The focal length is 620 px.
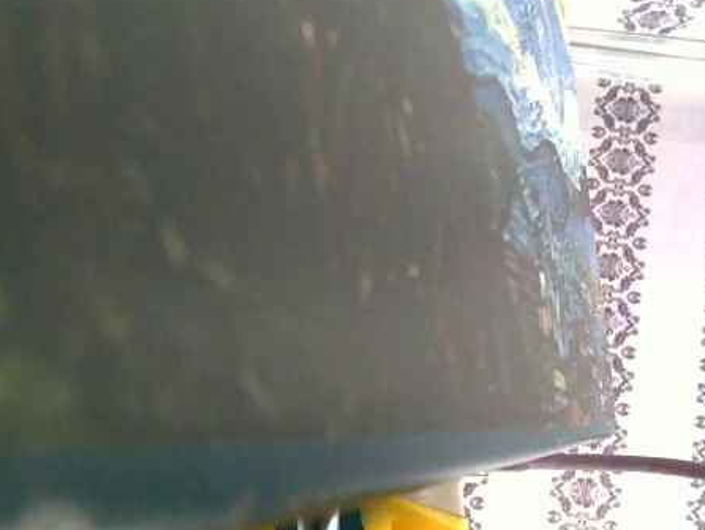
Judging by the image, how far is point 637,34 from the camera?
709 millimetres

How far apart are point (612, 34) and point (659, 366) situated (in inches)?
14.27

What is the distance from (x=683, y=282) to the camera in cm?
67.8

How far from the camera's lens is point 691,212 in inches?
27.35

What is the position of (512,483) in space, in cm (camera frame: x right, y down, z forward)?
(16.5, 22.5, 63.6)

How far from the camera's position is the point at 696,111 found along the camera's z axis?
72.0 cm

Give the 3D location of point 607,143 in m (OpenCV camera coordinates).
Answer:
(0.282, -0.134, 0.717)

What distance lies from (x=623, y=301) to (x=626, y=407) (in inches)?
4.39

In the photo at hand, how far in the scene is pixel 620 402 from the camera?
0.652m

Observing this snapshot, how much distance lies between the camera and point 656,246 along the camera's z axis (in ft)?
2.258

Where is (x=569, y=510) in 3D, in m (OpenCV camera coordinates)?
(0.221, 0.250, 0.629)

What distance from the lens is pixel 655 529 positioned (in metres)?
0.622

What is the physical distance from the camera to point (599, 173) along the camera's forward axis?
0.710m

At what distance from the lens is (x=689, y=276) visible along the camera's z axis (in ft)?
2.229
